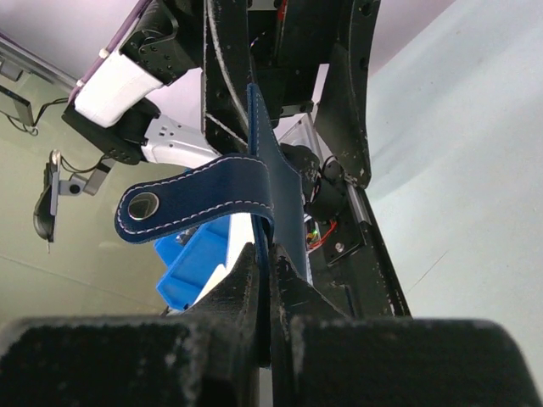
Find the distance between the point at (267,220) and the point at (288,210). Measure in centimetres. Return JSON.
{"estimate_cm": 4.3}
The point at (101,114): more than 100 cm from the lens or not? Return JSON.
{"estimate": false}
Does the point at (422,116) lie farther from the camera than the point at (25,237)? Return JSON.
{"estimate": false}
